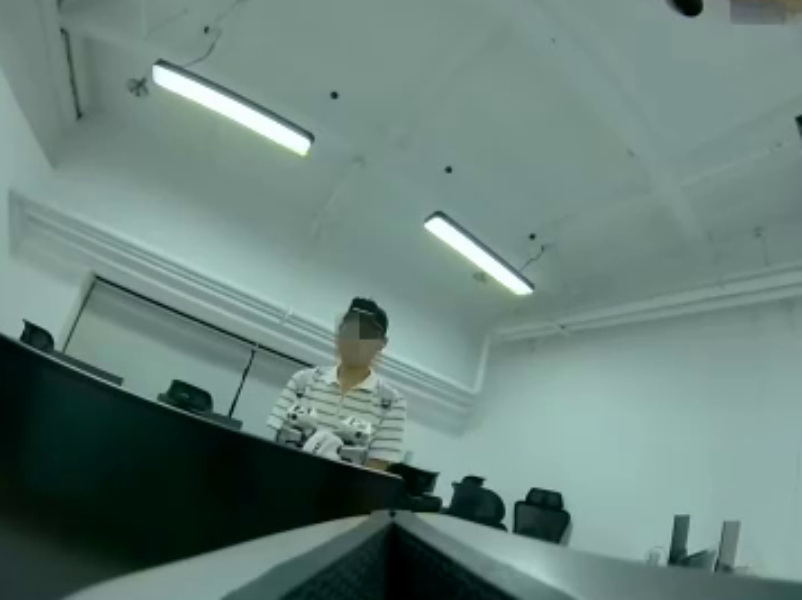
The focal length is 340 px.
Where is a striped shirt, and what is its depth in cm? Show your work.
Location: (371, 401)
Opposite edges: (283, 391), (402, 424)
Span in pixels = √((402 - 283)² + (424 - 391)²) = 123 px
Physical span ≈ 48.1 cm
Distance from the camera = focal length × physical span / span in pixels = 340 × 48.1 / 123 = 133.0 cm
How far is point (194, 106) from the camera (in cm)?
243.4
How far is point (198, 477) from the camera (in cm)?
25.4
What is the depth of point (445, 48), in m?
1.693
